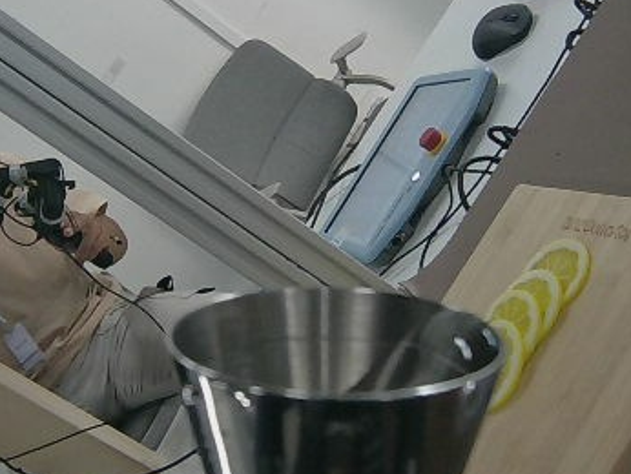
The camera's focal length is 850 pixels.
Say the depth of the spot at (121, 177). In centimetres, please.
63 cm
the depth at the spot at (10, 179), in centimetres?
126 cm
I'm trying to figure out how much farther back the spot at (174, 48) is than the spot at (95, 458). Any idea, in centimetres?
130 cm
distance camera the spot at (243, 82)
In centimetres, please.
252 cm
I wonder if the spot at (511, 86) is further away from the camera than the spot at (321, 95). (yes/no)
No
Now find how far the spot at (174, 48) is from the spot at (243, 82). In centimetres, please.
26 cm
